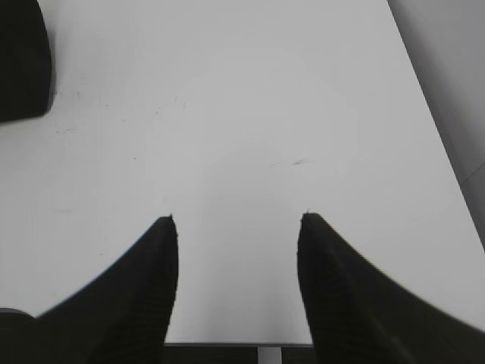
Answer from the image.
Q: fingers to the black bag @ (23, 61) how far
(Unit: centimetres)
A: 36.3 cm
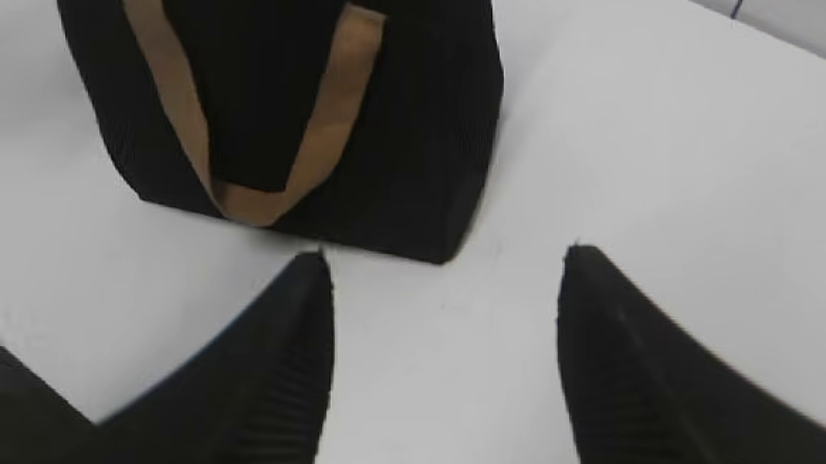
Q: fingers to the bag @ (283, 61) how far
(Unit: centimetres)
A: 31.2 cm
